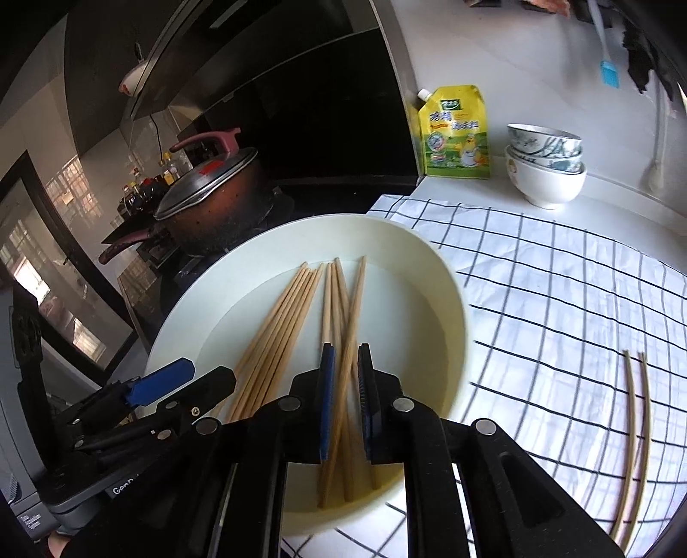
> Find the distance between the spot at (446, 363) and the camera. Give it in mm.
I'd estimate 187mm.
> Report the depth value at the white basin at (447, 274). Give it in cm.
Roughly 17.7cm from the viewpoint.
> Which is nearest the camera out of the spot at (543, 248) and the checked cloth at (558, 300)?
Going with the checked cloth at (558, 300).
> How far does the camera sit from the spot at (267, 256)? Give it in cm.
That's 30.6cm.
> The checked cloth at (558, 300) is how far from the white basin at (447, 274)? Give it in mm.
roughly 153mm
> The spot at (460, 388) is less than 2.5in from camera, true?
nope
